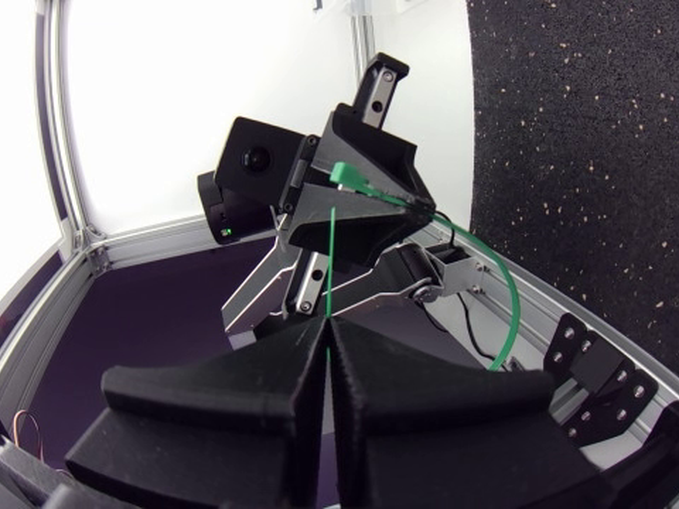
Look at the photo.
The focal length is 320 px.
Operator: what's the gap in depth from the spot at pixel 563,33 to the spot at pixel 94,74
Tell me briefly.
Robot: By about 265 mm.
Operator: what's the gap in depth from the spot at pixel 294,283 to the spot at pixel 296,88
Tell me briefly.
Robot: By about 481 mm.
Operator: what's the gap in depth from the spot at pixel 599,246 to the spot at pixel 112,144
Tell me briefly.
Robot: By about 305 mm.
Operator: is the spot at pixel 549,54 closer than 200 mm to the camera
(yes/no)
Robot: No.
